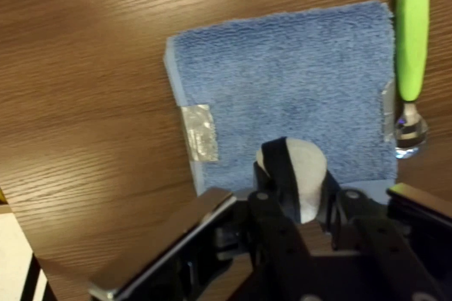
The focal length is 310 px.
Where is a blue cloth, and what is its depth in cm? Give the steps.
Location: (288, 73)
Edge pixels: (176, 102), (381, 92)
Size in pixels = √((381 - 176)² + (102 - 92)²) = 205 px
Actual size ≈ 16.1 cm
Depth = focal length × actual size / size in pixels = 310 × 16.1 / 205 = 24.3 cm
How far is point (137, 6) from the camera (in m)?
0.26
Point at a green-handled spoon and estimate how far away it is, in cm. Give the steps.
Location: (407, 51)
Edge pixels: (396, 75), (423, 75)
Size in pixels = 423 - 396 = 27 px
Actual size ≈ 2.1 cm
Depth = focal length × actual size / size in pixels = 310 × 2.1 / 27 = 24.1 cm
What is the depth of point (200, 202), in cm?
12.4
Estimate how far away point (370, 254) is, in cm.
8.9
